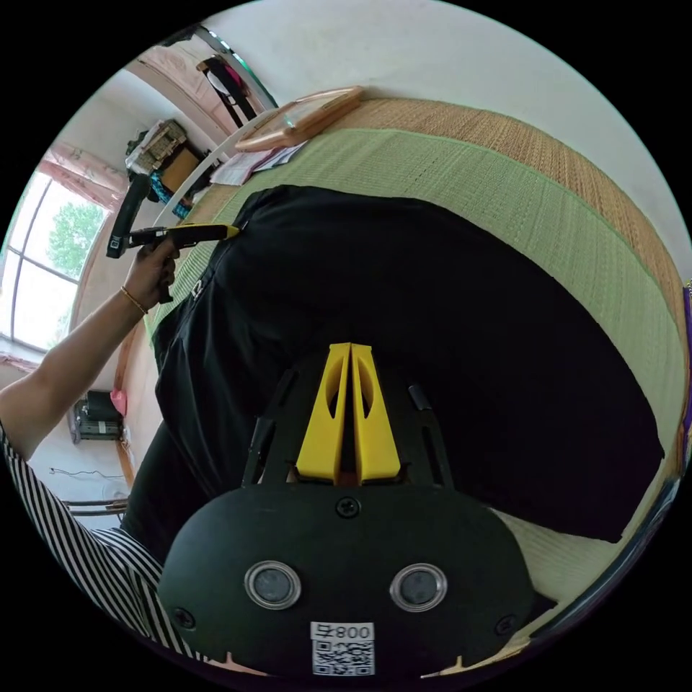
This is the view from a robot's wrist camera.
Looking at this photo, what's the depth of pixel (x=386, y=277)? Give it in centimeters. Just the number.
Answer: 25.2
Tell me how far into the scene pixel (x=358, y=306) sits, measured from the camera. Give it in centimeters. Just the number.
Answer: 25.6
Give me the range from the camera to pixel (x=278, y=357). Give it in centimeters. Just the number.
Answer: 27.2
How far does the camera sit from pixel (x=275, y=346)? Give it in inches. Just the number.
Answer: 10.8
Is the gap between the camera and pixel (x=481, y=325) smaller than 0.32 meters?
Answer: Yes.
